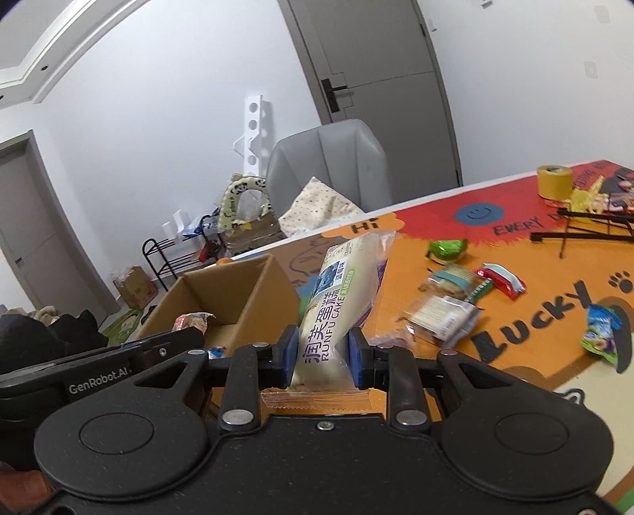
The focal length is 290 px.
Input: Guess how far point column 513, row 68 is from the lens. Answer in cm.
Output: about 84.2 centimetres
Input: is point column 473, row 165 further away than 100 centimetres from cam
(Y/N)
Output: Y
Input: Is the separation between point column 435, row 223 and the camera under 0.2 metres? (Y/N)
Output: N
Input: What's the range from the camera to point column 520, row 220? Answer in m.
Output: about 0.421 metres
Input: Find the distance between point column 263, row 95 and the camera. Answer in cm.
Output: about 170.6 centimetres
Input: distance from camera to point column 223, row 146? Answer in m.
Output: about 1.864 metres
